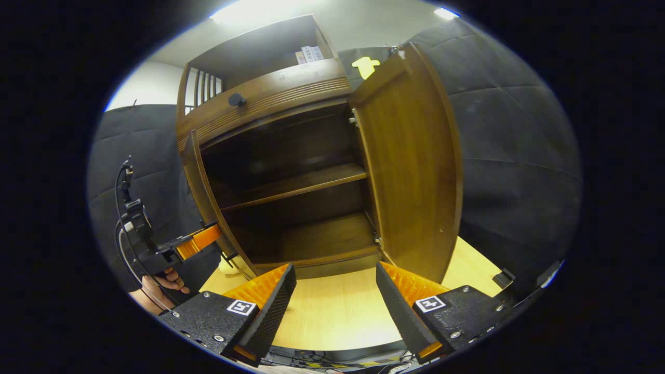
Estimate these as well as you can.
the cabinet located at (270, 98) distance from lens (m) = 0.325
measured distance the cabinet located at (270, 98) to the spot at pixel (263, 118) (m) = 0.060
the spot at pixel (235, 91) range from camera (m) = 0.312
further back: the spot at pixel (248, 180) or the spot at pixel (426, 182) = spot at pixel (248, 180)
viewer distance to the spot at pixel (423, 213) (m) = 0.209
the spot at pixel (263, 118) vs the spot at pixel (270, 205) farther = spot at pixel (270, 205)
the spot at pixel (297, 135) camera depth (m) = 0.663
